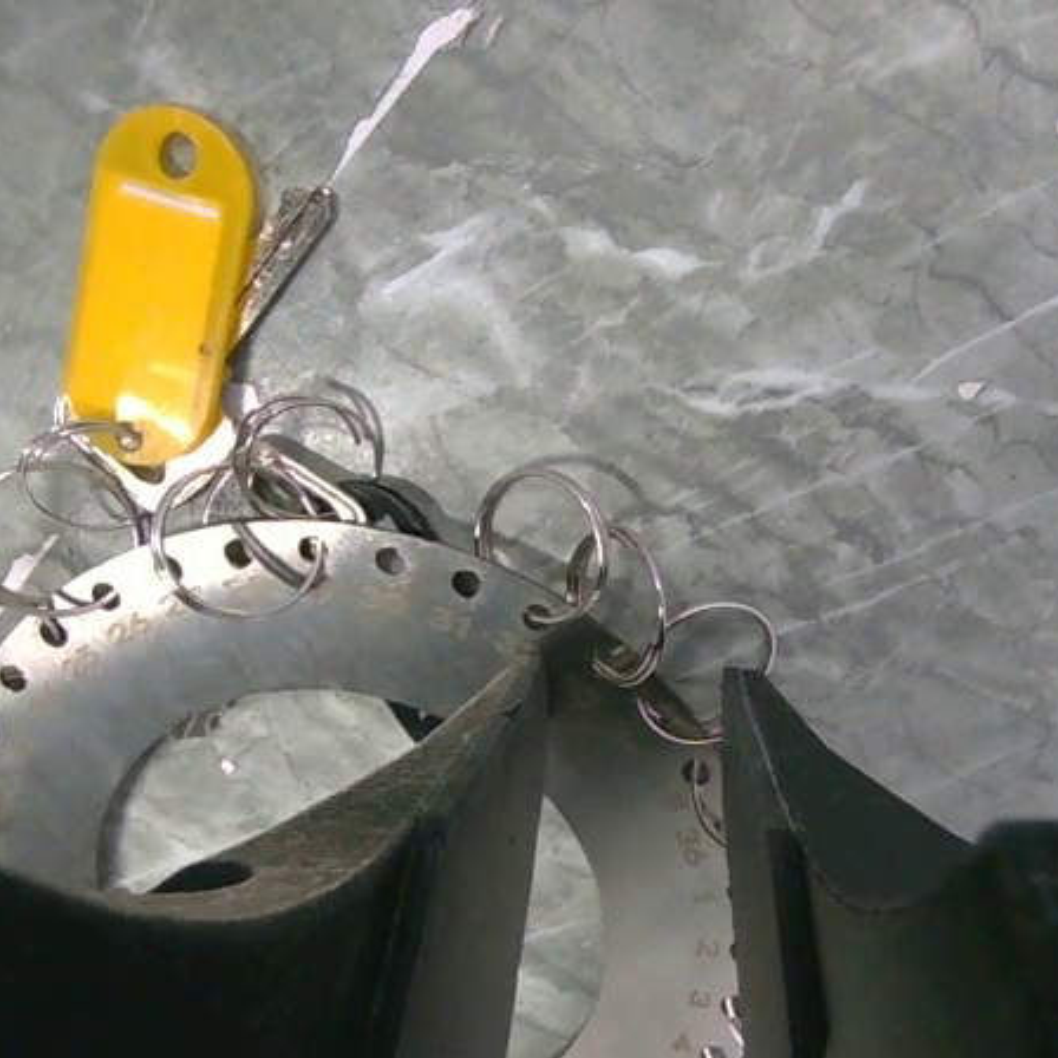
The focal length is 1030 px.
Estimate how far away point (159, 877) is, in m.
0.174
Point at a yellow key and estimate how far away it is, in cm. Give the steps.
Pixel: (173, 178)
Endpoints: (135, 464), (186, 109)
Apparent span = sqrt((186 - 135)**2 + (464 - 109)**2) = 359 px
True span ~ 5.0 cm
Distance = focal length * true span / apparent span = 1030 * 5.0 / 359 = 14.3 cm
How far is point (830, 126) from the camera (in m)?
0.134
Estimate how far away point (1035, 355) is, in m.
0.142
